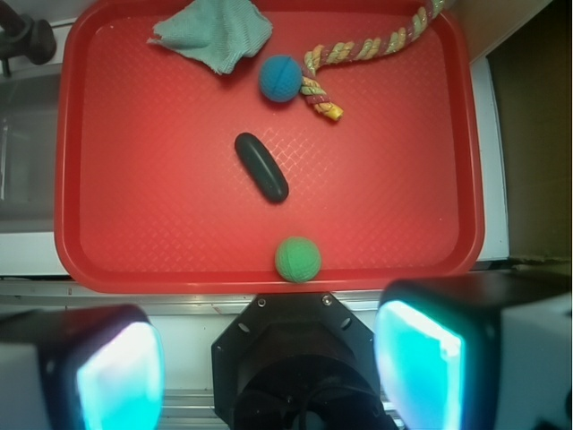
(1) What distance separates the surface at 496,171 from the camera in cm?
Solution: 29.1
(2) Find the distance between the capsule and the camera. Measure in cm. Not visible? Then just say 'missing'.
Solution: 26.5
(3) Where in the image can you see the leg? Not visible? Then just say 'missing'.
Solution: missing
